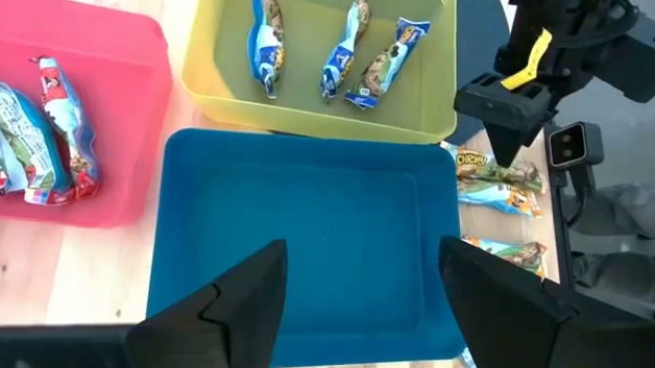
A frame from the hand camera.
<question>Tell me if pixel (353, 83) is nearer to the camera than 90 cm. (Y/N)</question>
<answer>Y</answer>
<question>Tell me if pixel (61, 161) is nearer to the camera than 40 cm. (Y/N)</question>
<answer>Y</answer>
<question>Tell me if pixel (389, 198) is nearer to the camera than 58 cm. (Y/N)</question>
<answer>Y</answer>
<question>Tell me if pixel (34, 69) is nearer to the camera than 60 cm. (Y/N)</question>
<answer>Y</answer>
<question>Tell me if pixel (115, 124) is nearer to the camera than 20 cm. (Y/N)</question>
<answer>N</answer>
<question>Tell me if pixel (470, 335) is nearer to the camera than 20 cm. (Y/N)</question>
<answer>Y</answer>
